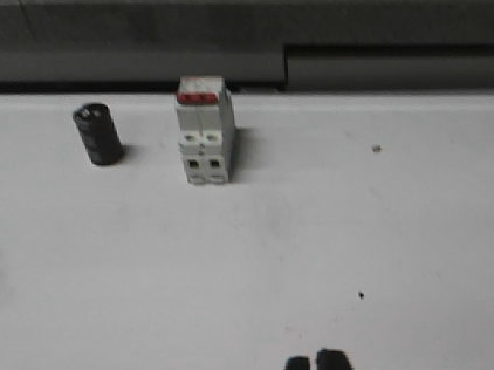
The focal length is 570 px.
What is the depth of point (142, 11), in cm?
50.6
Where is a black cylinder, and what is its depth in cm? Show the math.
Pixel: (95, 123)
Edges: (86, 104), (111, 163)
Size in pixels = √((111 − 86)² + (163 − 104)²) = 64 px
Physical size ≈ 5.3 cm
Distance = focal length × physical size / size in pixels = 570 × 5.3 / 64 = 47.2 cm
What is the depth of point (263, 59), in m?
0.558
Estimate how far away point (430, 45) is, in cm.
54.9
